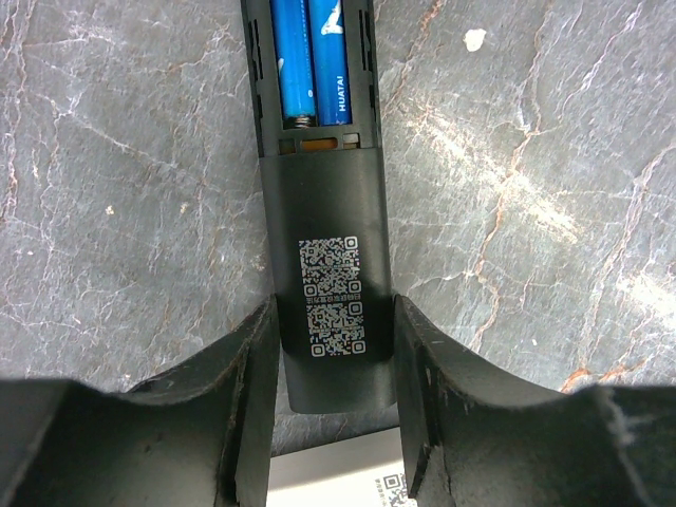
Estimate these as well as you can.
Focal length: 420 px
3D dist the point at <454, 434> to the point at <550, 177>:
10.7 cm
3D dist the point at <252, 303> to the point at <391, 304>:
5.1 cm
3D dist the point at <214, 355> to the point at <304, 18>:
10.0 cm
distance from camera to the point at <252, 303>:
15.2 cm
